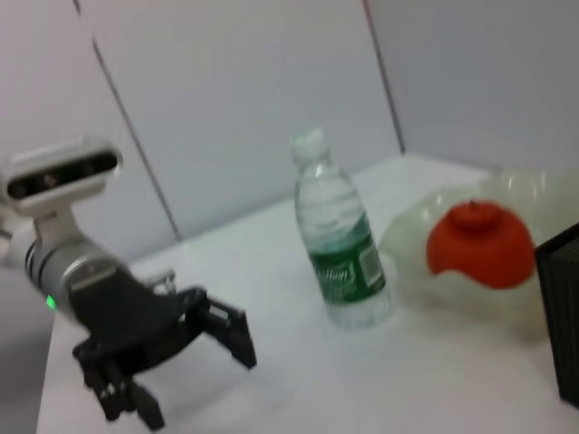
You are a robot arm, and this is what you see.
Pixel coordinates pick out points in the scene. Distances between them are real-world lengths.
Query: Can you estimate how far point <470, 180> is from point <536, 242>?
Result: That's roughly 22.9 centimetres.
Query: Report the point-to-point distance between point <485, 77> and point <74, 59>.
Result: It comes to 54.3 centimetres.
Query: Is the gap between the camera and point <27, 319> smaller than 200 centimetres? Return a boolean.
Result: True
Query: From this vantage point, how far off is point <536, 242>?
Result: 51.8 centimetres or so.
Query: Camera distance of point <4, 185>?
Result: Point <4, 185> sits about 34.1 centimetres away.
